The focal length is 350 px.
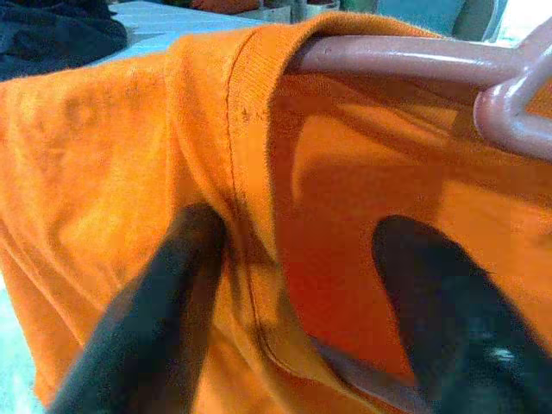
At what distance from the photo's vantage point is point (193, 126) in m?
0.084

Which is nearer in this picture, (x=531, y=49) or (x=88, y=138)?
(x=531, y=49)

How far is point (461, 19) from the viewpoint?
108.3cm

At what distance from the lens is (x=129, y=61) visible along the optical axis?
0.089m

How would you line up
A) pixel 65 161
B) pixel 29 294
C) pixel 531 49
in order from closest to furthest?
pixel 531 49 < pixel 65 161 < pixel 29 294

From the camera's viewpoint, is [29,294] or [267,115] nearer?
[267,115]

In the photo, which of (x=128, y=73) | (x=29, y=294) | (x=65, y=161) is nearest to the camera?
(x=128, y=73)

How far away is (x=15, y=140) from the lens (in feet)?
0.336

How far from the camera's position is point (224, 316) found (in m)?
0.104

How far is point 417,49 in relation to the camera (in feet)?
0.231

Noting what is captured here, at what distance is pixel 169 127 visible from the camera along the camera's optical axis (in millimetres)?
92

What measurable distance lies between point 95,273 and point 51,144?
0.044 meters

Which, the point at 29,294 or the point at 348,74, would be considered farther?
the point at 29,294

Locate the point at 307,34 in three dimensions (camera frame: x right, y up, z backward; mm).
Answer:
(6, 35, -72)

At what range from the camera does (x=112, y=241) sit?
110mm

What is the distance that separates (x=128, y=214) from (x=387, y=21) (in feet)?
0.286

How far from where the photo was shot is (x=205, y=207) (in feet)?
0.309

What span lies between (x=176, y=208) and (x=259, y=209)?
0.095 ft

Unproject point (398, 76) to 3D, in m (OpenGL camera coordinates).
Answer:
(0.026, 0.028, -0.075)

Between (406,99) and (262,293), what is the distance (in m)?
0.065

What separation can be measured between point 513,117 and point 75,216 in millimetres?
125

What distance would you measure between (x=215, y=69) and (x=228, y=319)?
0.070 meters

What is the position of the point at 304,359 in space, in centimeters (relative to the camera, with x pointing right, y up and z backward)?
(0.8, -4.3, -9.7)
